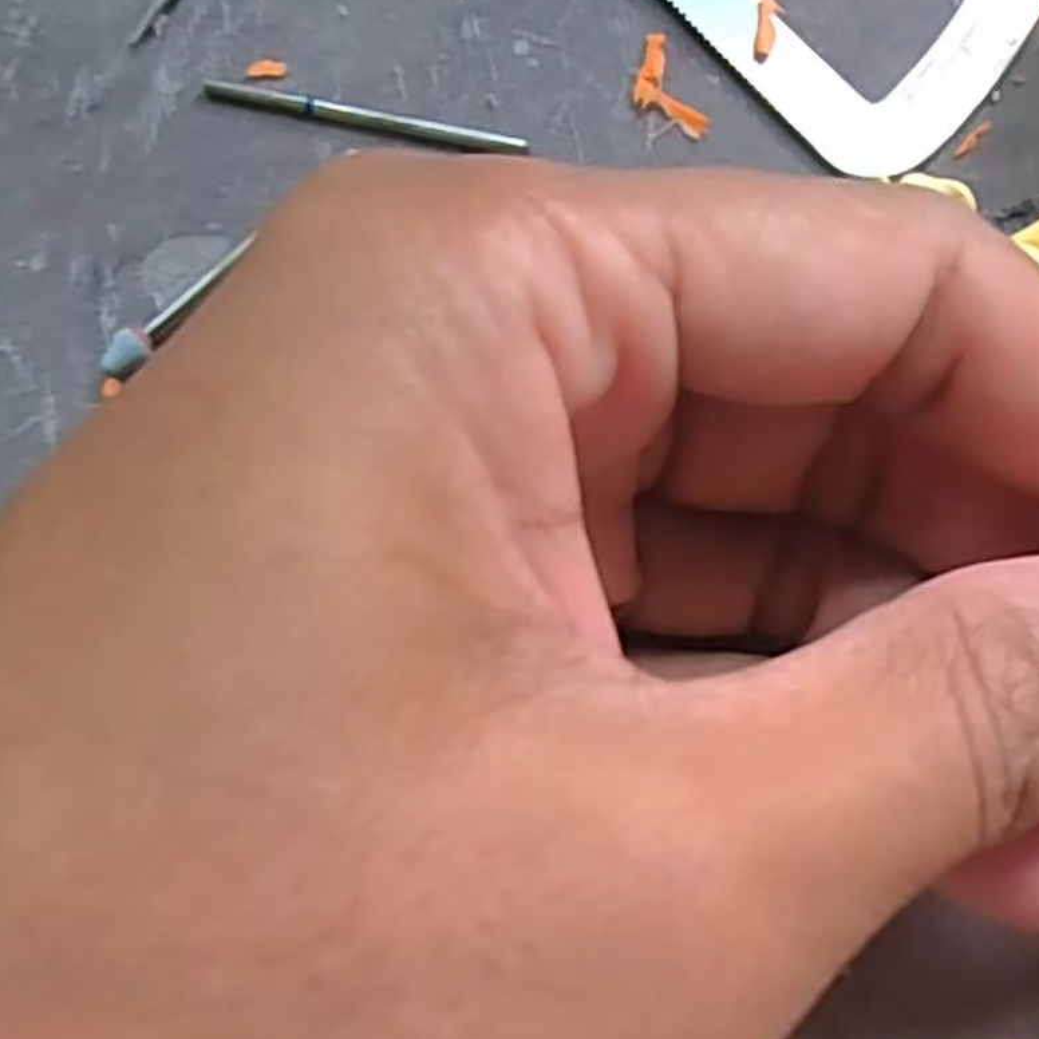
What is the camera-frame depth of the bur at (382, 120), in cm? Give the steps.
Edges: (202, 86), (528, 154)
Physical size across the view ≈ 4.4 cm
Apparent size = √((528 - 202)² + (154 - 86)²) = 333 px
Focal length ≈ 1040 px
Distance from the camera = focal length · physical size / apparent size = 1040 · 4.4 / 333 = 13.7 cm
